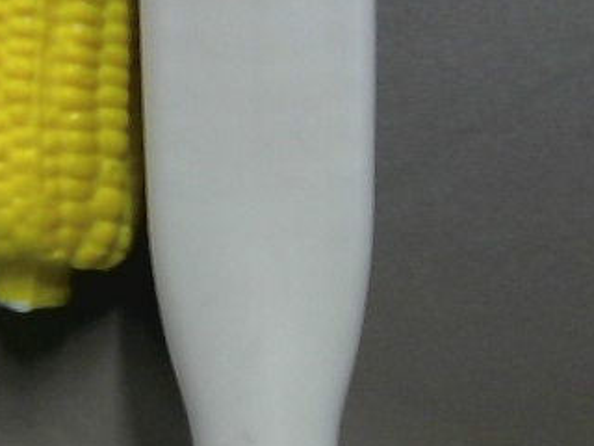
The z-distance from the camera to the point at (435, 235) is 20.3 centimeters.
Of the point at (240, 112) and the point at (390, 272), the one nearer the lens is the point at (240, 112).
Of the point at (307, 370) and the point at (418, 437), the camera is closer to the point at (307, 370).
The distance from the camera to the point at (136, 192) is 17.3 centimeters.
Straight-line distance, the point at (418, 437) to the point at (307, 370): 9.1 centimeters.
